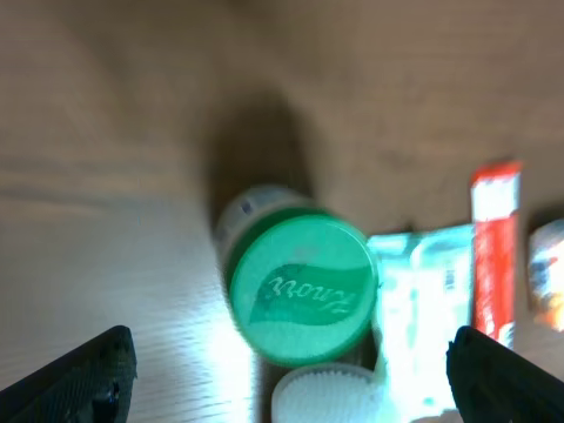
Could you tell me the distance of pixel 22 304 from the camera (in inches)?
8.47

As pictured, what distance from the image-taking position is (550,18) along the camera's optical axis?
0.840ft

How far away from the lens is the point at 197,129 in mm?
219

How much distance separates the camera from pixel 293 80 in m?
0.226

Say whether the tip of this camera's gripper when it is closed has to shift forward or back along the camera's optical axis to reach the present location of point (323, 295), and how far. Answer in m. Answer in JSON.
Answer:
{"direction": "forward", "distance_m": 0.067}

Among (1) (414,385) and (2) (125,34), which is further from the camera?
(1) (414,385)

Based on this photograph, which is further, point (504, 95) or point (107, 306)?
point (504, 95)

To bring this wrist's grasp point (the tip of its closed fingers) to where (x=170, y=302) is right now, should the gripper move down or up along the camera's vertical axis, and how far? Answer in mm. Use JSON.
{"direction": "down", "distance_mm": 22}

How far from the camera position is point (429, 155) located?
0.255 metres

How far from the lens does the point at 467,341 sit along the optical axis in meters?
0.086

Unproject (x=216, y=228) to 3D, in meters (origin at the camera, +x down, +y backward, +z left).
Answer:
(0.010, -0.232, 0.039)

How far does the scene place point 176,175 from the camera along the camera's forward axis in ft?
0.726

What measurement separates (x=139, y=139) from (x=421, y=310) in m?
0.204

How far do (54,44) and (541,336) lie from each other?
39.9 centimetres

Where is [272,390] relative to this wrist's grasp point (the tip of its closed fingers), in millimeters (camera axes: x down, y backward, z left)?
(89, -165, 8)

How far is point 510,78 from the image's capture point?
0.258 meters

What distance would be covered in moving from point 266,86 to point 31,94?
0.404ft

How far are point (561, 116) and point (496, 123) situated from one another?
0.186 ft

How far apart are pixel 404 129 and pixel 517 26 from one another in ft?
0.350

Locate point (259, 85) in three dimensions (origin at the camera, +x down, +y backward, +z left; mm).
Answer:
(-73, -222, 13)

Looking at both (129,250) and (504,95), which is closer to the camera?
(129,250)

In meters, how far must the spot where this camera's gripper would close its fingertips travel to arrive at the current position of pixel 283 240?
0.062

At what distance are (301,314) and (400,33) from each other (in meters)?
0.183

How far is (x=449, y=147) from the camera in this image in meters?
0.257

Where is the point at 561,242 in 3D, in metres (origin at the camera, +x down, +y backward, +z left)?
(0.022, -0.260, -0.195)

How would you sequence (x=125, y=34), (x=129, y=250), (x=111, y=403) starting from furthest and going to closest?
(x=129, y=250), (x=125, y=34), (x=111, y=403)

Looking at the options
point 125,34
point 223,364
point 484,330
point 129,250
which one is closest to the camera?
point 125,34
